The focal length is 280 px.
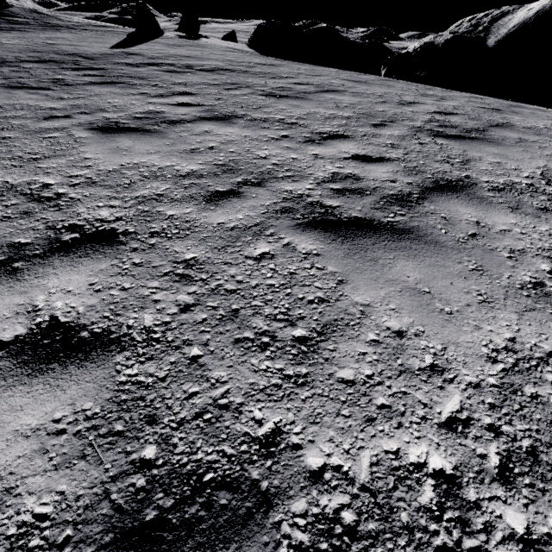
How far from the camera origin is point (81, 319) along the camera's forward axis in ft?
5.64

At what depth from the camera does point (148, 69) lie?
8.70 m

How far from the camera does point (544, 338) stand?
177 cm

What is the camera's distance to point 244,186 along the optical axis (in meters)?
3.16

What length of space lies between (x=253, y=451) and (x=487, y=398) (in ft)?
4.12

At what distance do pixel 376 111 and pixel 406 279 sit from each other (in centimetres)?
566

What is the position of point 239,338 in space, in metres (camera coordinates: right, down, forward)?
(-0.22, 0.38, 1.67)

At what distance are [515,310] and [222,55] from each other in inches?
580

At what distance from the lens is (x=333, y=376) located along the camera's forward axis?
1516 mm

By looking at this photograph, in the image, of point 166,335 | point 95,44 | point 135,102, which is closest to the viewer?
point 166,335

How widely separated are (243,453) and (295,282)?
44.9 inches

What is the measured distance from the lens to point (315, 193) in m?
3.11

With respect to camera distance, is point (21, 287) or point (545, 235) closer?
point (21, 287)

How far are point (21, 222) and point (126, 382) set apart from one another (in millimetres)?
2060

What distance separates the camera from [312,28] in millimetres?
17703

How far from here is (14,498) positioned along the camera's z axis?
42.6 inches

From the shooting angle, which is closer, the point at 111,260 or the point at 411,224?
the point at 111,260

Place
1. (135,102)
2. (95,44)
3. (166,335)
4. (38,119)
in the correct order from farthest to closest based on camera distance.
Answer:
(95,44)
(135,102)
(38,119)
(166,335)

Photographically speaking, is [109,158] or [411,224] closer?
[411,224]

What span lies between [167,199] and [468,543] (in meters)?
3.16

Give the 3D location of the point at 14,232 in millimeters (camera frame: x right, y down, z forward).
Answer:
(-2223, -370, 2344)

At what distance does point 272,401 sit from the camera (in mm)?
1401

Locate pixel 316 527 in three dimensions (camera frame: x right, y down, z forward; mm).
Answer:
(154, 965, 1060)
